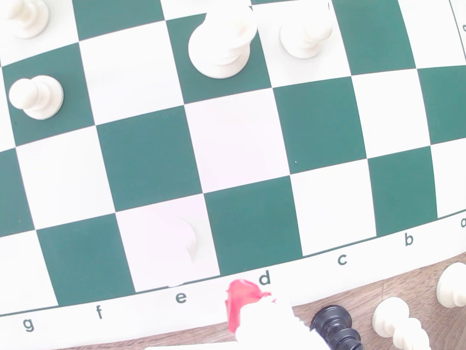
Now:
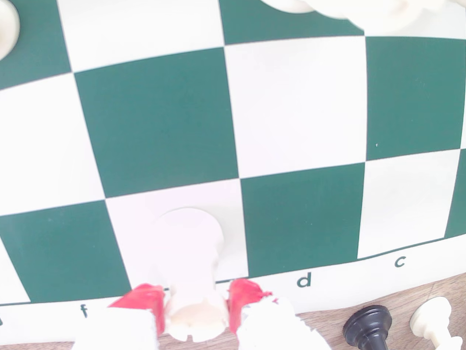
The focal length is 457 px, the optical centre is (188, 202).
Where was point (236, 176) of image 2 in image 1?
[200, 191]
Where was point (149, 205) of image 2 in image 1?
[145, 216]
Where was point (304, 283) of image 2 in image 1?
[264, 281]
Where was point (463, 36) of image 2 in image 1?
[348, 73]
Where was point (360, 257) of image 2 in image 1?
[304, 254]
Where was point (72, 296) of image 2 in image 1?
[91, 298]
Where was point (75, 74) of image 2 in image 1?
[97, 126]
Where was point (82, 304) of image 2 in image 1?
[98, 305]
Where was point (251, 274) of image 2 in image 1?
[222, 273]
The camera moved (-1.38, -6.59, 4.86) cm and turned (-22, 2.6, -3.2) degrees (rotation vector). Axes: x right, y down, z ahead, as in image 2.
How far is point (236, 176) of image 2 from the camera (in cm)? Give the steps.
Match in image 1: (200, 191)
Lens distortion: small
With the camera's turn undone = (200, 191) rotated by (22, -2.6, 3.2) degrees = (185, 5)
Shift in y = 5 − 176 = -171 px
Pixels from centre = 5 − 202 = -197 px
Depth = (focal length × move down − pixels from centre × move ahead) / shift = (457 × (-6.59) − (-197) × 4.86) / (-171) = (-3011.63 − (-957.42)) / (-171) = -2054.21 / (-171) = 12.0 cm
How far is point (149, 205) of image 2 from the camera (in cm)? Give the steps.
Match in image 1: (145, 216)
Lens distortion: small
With the camera's turn undone = (145, 216) rotated by (22, -2.6, 3.2) degrees = (125, 30)
Shift in y = 30 − 205 = -175 px
Pixels from centre = 30 − 202 = -172 px
Depth = (focal length × move down − pixels from centre × move ahead) / shift = (457 × (-6.59) − (-172) × 4.86) / (-175) = (-3011.63 − (-835.92)) / (-175) = -2175.71 / (-175) = 12.4 cm
